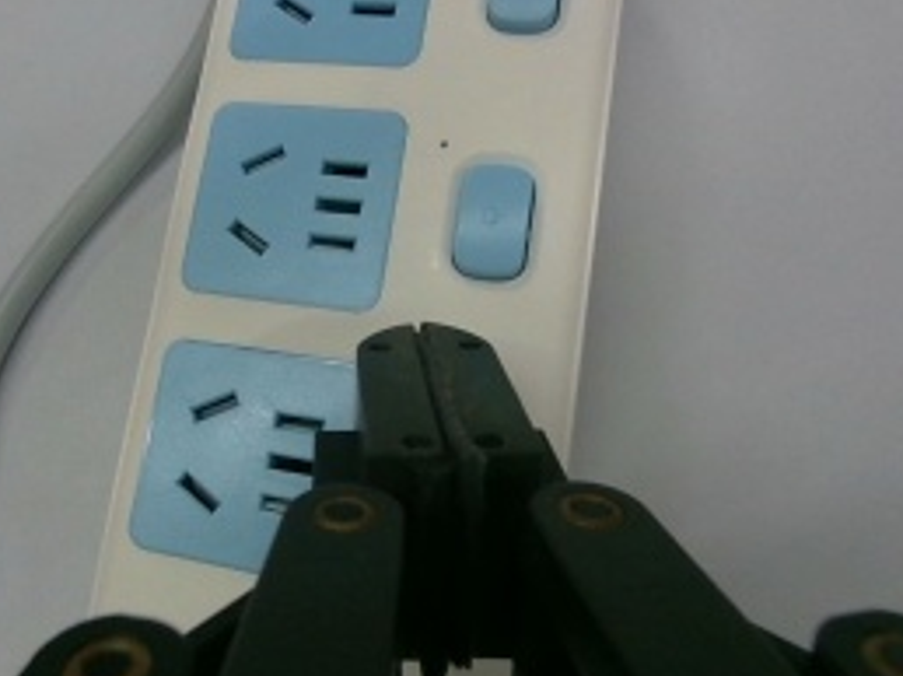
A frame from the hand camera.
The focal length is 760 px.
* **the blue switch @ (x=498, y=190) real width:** 1.1cm
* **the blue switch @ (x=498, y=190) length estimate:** 1.8cm
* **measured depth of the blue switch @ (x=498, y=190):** 11.7cm
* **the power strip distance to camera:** 12.3cm
